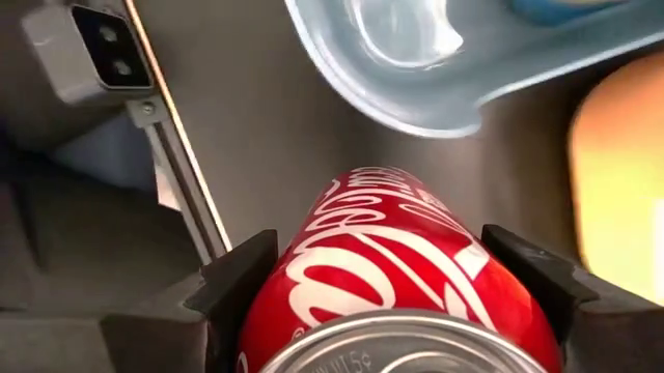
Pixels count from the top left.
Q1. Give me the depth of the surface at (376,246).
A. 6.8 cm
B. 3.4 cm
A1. A

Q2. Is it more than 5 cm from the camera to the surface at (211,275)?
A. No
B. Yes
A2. B

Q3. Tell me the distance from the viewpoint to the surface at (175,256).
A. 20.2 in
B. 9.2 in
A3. A

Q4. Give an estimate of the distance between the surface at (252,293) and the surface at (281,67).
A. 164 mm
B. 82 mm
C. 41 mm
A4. A

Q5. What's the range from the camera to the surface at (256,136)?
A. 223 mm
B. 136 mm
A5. A

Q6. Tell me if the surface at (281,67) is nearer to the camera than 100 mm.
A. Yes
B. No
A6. B

